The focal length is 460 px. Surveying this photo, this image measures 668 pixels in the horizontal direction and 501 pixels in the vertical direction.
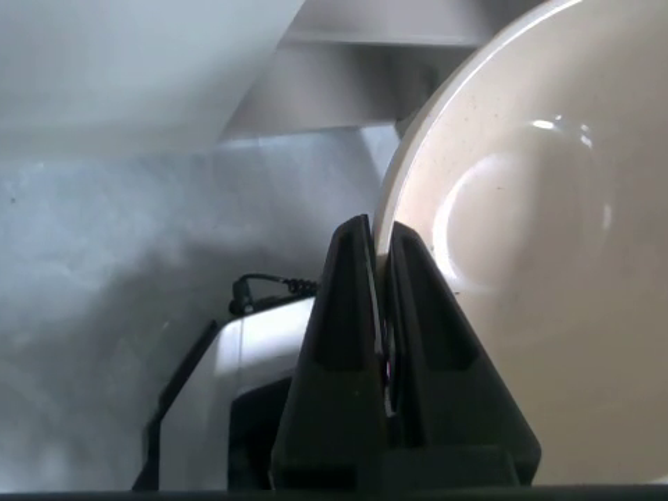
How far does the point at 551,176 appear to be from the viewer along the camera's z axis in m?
0.159

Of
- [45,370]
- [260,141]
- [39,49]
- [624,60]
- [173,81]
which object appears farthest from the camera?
[260,141]

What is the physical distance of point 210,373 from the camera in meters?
0.576

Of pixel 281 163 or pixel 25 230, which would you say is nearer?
pixel 25 230

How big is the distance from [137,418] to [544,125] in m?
0.781

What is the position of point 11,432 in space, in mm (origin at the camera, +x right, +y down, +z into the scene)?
(-474, 267, 662)

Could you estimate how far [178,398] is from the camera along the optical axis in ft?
1.853

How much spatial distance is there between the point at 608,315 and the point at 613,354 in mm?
14

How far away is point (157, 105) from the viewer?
0.493m

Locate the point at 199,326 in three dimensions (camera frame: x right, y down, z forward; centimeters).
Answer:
(-23.6, 13.4, 79.9)

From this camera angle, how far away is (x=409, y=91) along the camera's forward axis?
883mm

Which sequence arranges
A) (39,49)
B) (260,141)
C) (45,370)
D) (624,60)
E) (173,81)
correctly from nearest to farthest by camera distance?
1. (624,60)
2. (39,49)
3. (173,81)
4. (45,370)
5. (260,141)

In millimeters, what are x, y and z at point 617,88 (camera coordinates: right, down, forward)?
(92, -53, 145)

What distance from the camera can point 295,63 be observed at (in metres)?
0.817

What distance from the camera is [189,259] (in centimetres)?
80.5

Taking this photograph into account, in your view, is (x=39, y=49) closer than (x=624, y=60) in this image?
No

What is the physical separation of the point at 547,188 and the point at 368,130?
0.887 meters

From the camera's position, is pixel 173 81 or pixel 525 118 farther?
pixel 173 81

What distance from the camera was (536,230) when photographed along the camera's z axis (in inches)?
6.45

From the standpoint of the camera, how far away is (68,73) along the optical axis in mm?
384

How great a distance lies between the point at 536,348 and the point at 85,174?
760 millimetres

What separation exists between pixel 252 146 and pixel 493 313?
77.7 centimetres

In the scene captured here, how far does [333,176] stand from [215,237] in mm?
287
